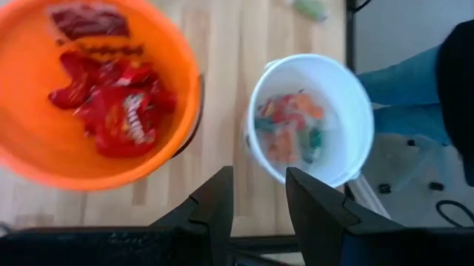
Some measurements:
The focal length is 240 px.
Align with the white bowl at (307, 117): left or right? right
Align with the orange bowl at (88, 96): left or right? left
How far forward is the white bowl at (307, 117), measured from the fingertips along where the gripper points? 20.3 cm
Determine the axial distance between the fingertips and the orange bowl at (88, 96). 15.7 cm
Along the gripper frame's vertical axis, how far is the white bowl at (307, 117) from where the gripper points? down: 2.9 cm
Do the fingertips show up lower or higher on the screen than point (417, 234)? higher
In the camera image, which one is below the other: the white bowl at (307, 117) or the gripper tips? the gripper tips
